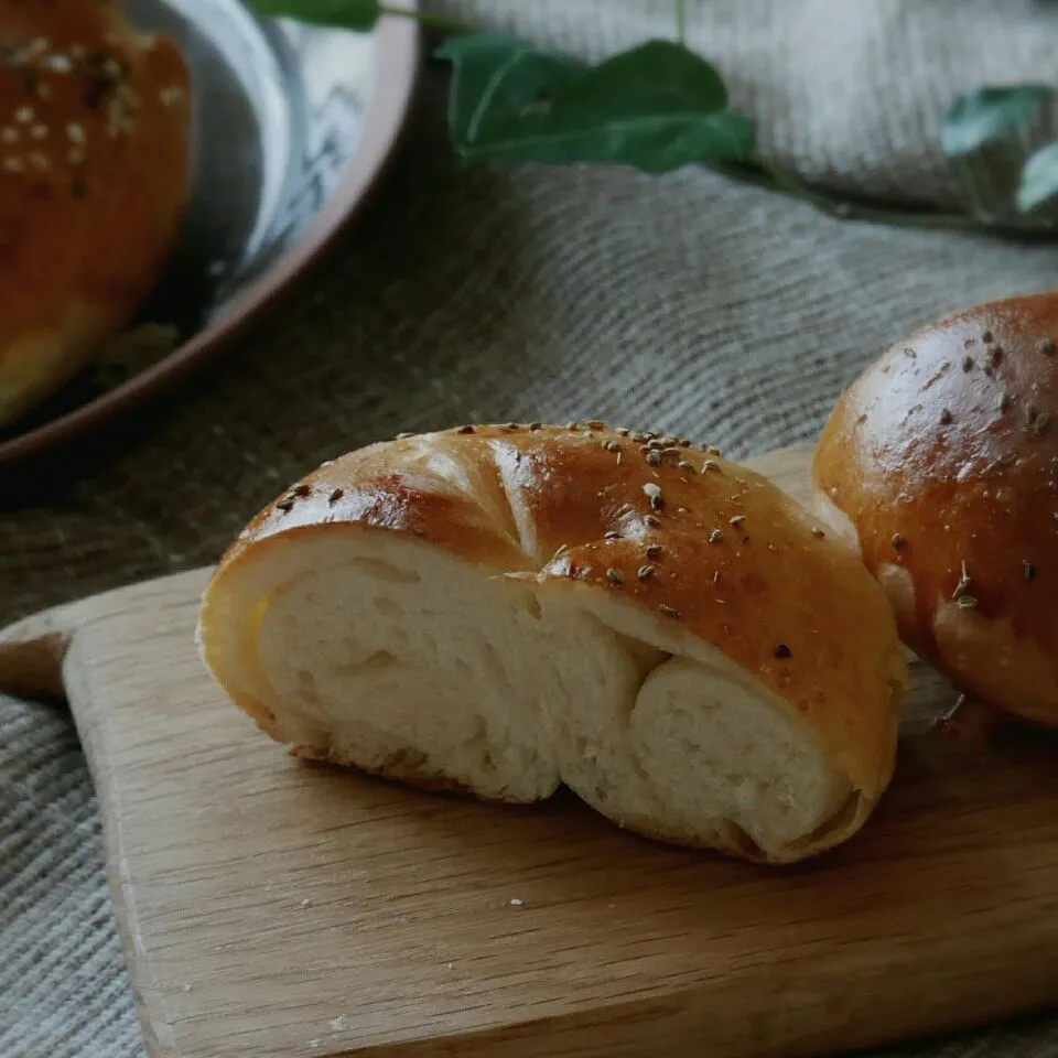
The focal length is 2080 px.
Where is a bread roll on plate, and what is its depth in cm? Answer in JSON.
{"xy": [569, 632], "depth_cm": 28.5}
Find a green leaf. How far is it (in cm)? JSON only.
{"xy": [610, 114], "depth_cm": 38.5}
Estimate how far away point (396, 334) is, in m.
0.424
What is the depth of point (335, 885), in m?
0.297
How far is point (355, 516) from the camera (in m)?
0.289
